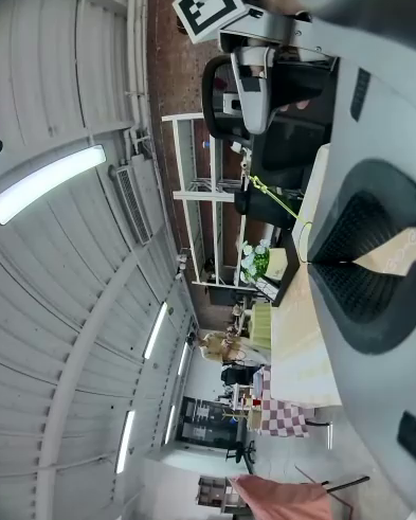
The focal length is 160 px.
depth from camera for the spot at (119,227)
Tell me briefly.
Close to 7.7 ft.
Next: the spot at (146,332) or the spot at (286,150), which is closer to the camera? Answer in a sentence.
The nearer one is the spot at (286,150).
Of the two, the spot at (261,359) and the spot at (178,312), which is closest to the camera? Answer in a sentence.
That's the spot at (261,359).
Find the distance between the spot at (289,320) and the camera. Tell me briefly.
1.7 ft.
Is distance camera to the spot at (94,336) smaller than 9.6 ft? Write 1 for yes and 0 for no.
1
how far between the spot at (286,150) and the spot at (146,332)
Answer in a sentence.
It's about 12.6 ft.
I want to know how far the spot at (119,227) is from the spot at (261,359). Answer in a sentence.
My estimate is 9.6 ft.
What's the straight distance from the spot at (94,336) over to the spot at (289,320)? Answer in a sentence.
My estimate is 7.5 ft.
